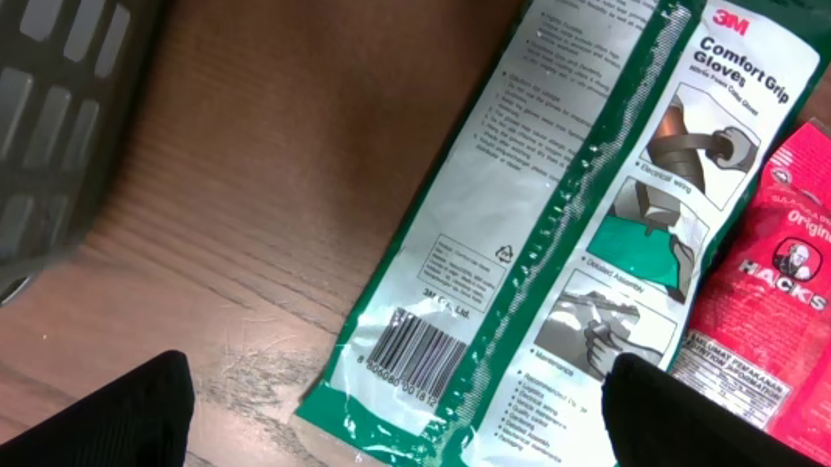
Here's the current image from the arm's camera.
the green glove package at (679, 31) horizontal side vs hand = right
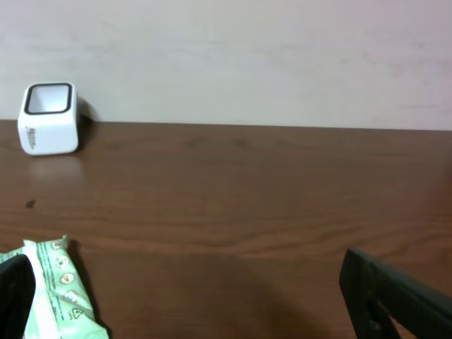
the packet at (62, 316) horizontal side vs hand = left
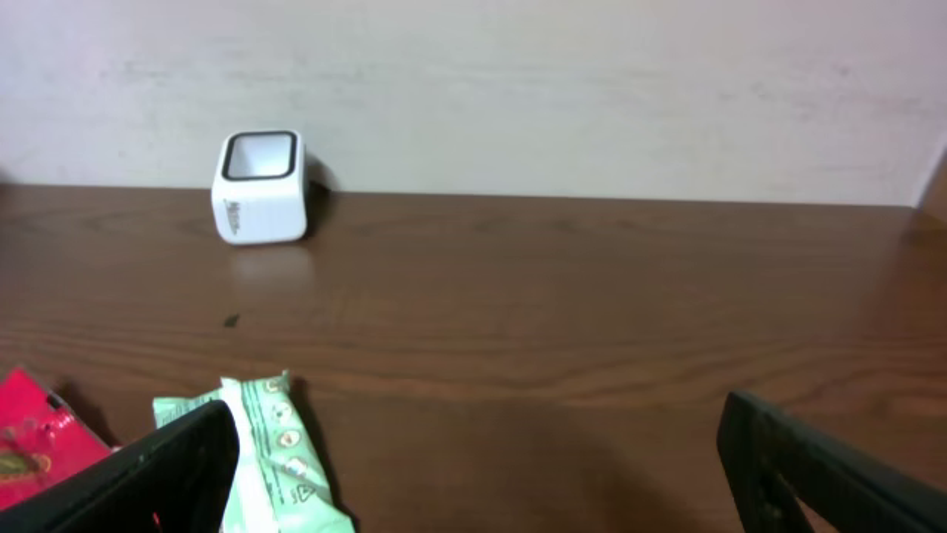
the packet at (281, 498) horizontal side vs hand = left
